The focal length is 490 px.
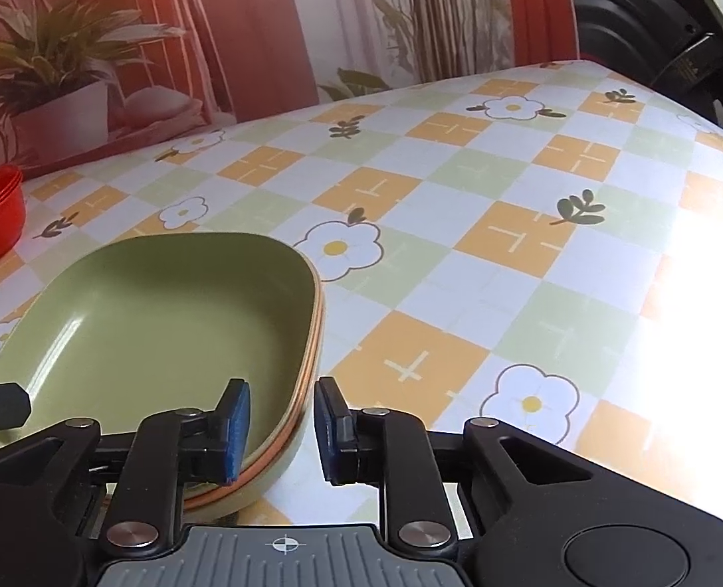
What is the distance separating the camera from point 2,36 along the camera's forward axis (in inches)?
16.92

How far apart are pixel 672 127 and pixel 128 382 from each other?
44.8 centimetres

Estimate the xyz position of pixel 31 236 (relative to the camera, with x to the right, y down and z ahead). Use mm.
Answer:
(-299, -51, 382)

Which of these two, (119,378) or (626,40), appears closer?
(119,378)

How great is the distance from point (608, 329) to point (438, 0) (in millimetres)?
523

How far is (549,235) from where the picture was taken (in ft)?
0.911

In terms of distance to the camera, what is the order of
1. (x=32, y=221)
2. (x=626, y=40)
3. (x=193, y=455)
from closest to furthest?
(x=193, y=455) < (x=32, y=221) < (x=626, y=40)

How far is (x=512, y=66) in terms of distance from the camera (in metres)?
0.631

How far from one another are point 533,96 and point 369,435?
0.425m

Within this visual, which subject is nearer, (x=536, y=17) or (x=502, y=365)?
(x=502, y=365)

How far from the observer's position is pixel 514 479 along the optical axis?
0.239 ft

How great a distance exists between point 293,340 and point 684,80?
0.651 metres

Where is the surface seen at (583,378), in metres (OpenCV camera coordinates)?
(0.100, 0.038, 0.205)

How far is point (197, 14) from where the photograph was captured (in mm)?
509

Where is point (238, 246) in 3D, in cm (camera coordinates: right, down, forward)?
(-5.3, -2.1, 21.1)

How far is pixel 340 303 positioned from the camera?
264mm

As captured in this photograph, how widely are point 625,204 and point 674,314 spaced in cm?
9.7

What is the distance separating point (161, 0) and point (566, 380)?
0.572 metres

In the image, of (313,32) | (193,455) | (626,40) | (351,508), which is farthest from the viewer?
(626,40)

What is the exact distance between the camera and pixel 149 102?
1.862 ft

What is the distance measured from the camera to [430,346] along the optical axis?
0.232m

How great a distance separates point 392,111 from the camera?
0.441m

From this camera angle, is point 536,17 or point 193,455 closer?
point 193,455
